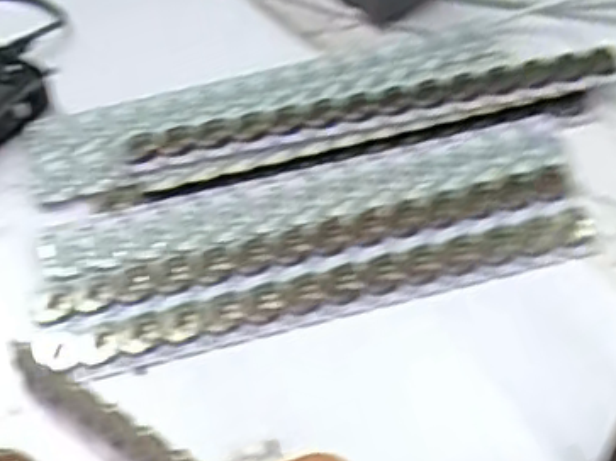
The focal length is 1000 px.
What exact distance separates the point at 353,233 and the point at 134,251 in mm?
101

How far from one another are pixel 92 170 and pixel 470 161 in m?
0.185

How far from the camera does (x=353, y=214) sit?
0.471 m

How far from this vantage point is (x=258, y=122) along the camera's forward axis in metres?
0.489

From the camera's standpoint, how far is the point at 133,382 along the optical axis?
0.411m

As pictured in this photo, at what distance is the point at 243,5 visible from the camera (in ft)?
2.033

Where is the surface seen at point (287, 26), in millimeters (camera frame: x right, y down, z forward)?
(-12, -120, 591)

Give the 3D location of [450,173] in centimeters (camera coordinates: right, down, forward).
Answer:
(6.9, -2.7, 49.0)

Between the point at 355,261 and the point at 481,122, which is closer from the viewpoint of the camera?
the point at 355,261

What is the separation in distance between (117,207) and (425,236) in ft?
0.473

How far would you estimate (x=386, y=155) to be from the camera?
1.629 ft

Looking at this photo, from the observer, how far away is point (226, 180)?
477 millimetres

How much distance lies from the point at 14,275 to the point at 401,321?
6.84 inches

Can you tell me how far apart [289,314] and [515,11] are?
0.791 ft

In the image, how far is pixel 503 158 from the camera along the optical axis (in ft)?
1.637

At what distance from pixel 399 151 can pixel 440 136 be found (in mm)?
24

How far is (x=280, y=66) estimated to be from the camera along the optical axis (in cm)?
54.7

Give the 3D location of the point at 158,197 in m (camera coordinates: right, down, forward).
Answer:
(-0.070, -0.016, 0.468)

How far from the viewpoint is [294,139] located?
492mm

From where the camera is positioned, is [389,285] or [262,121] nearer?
[389,285]
